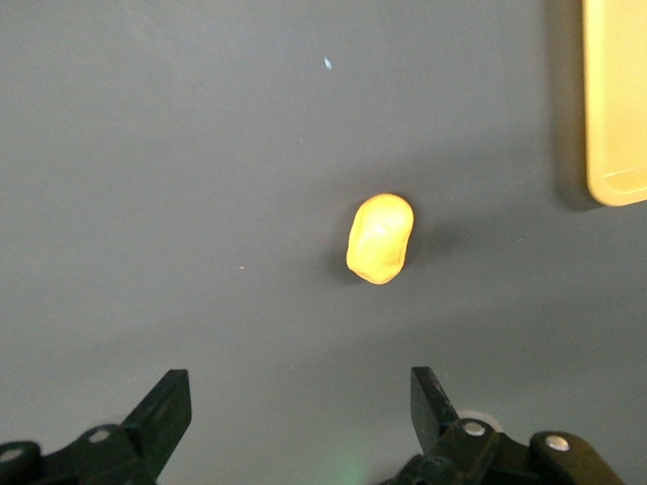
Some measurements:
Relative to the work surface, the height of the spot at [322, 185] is 0.0 cm.
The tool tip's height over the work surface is 27.2 cm.
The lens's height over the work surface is 40.3 cm.
